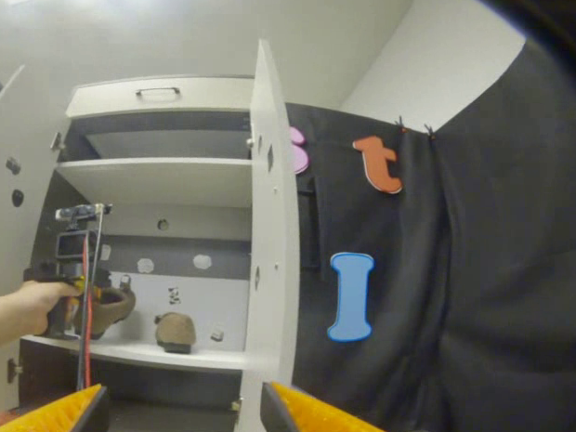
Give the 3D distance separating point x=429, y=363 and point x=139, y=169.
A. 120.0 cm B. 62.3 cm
A
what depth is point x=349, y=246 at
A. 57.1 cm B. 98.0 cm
B
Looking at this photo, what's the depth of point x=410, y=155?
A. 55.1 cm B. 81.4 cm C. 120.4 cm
C
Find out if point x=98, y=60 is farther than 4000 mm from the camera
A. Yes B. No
B
